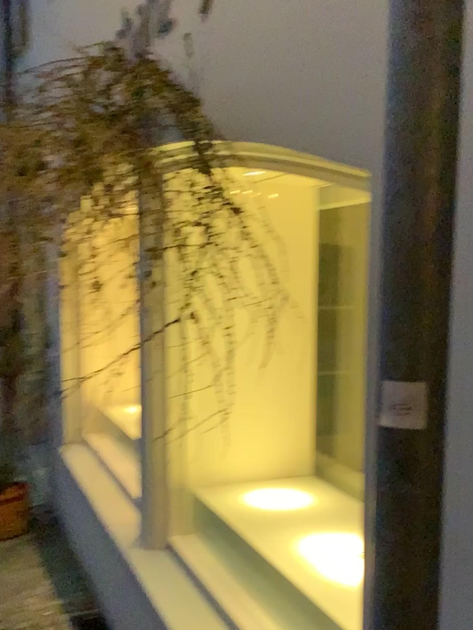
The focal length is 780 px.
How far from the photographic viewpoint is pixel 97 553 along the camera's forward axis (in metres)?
3.16

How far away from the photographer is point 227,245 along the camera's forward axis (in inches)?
79.3

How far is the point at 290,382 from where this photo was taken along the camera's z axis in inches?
108

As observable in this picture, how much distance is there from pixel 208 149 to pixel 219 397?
1.10m

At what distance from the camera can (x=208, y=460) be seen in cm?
276

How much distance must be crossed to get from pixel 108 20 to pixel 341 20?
5.80 ft

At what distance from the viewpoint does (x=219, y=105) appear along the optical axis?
73.9 inches

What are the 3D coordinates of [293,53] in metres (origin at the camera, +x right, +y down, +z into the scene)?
(0.10, -0.48, 1.45)

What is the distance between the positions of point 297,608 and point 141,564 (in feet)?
2.77

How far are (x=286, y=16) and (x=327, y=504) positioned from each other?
58.6 inches

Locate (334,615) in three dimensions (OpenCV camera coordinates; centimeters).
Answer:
(23, 70, 179)

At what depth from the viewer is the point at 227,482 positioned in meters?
2.78

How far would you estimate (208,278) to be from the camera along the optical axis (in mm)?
2049

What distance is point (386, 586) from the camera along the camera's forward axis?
86cm

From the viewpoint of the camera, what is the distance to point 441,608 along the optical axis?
941 mm

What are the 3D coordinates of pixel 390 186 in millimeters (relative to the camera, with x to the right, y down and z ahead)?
(163, -136, 845)

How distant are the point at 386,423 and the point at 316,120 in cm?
64

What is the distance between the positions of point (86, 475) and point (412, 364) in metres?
2.95
